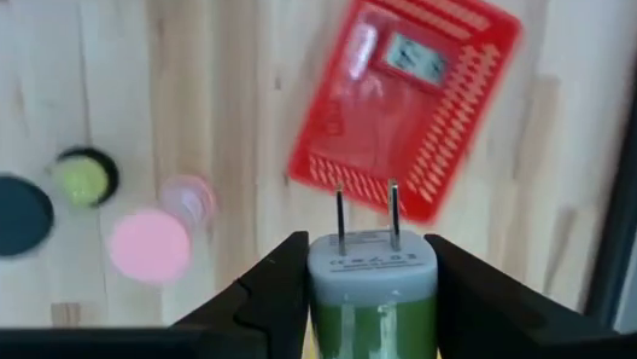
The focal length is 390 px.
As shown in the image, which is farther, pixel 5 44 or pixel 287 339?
pixel 5 44

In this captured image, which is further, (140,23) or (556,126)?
(556,126)

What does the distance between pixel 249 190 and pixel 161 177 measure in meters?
0.068

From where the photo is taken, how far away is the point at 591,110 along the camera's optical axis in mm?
335

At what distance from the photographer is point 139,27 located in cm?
28.3

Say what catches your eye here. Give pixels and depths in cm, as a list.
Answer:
- green-and-white charger (373,296): 7.7 cm
- red basket (408,91): 31.2 cm

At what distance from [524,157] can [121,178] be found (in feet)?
1.099

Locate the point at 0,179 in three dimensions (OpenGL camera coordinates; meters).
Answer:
(-0.162, 0.000, -0.203)

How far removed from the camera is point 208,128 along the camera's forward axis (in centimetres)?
30.4

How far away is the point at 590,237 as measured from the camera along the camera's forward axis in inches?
14.33

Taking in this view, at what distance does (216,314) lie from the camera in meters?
0.063

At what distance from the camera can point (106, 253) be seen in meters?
0.318

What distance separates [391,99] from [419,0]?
7.5cm

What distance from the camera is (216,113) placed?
302 millimetres

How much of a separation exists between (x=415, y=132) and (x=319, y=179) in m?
0.101

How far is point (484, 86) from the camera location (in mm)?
269

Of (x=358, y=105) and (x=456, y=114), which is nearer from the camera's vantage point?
(x=456, y=114)

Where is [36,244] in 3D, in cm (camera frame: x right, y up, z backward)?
(-15.1, -3.5, -21.2)
